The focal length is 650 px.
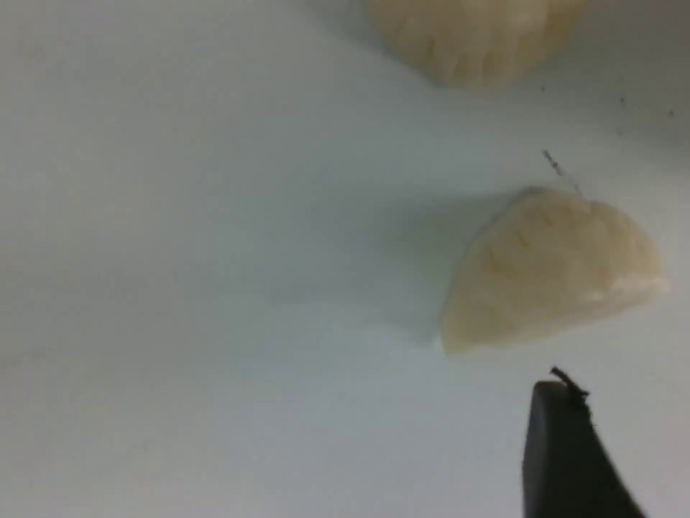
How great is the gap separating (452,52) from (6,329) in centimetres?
12.7

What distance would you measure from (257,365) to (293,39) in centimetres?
8.1

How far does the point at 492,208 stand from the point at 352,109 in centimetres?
4.3

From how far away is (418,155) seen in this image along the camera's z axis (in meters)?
0.162

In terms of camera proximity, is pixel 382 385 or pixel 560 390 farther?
pixel 382 385

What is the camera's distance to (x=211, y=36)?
0.161 m

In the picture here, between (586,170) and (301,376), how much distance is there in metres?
0.089

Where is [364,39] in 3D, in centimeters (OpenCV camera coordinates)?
(0.5, -5.4, 16.0)

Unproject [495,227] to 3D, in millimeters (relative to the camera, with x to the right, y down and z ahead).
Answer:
(38, -8, 161)

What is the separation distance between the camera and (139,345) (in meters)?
0.167

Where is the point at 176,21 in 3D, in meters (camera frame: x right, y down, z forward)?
(-0.040, -0.057, 0.161)

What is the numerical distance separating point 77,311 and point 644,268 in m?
0.142

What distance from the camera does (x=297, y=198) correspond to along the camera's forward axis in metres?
0.163

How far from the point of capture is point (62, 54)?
0.162 metres

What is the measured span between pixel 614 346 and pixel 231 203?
10.4 cm

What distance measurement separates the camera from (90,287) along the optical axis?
6.55 inches

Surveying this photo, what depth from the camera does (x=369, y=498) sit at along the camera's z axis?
16.8 centimetres

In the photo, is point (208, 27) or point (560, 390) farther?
point (208, 27)

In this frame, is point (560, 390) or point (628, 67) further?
point (628, 67)

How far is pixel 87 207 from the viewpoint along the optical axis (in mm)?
165

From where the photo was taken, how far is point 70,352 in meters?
0.168
